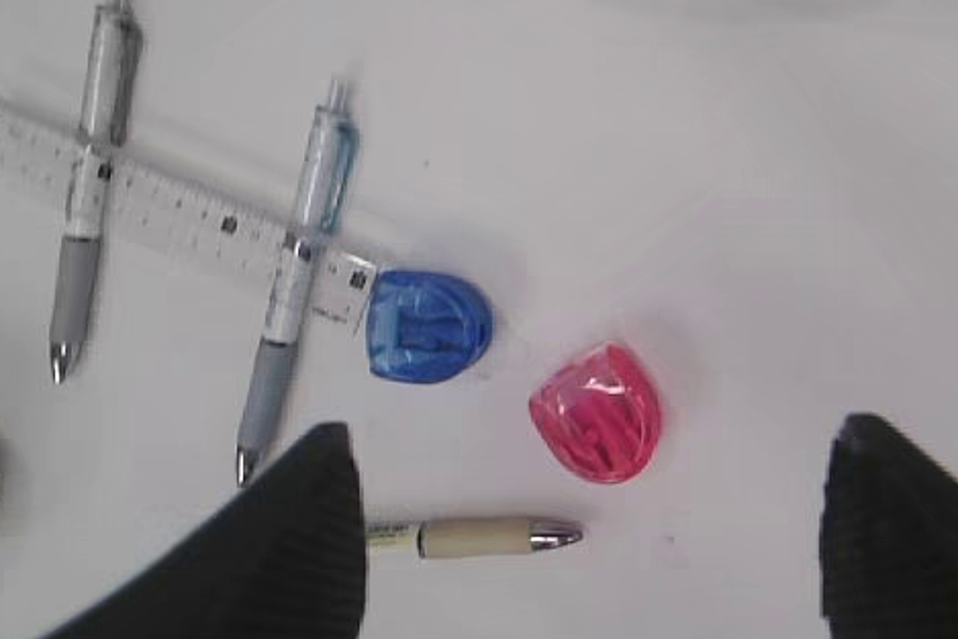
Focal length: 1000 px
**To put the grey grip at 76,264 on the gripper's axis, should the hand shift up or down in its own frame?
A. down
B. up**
A

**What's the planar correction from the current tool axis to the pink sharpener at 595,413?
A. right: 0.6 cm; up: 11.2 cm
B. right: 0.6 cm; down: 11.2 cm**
B

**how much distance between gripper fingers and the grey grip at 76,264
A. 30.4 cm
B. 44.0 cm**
A

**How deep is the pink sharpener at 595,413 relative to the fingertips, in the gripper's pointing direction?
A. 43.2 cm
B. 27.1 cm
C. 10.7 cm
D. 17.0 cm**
D

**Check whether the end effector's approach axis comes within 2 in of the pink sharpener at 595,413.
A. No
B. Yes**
A

